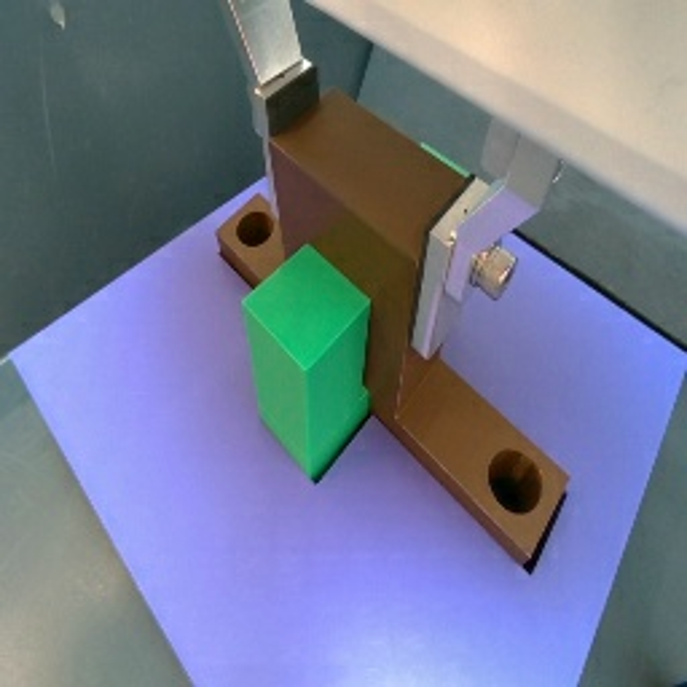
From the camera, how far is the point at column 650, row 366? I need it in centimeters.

20.3 cm from the camera.

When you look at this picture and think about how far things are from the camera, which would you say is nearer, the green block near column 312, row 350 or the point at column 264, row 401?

The green block near column 312, row 350, by the look of it.

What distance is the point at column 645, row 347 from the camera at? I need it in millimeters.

208 mm or so.

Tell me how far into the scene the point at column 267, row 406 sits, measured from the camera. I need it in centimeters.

It's 16.3 cm away.

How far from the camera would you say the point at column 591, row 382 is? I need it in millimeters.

196 mm or so.

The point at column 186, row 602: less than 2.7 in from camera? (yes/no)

No.

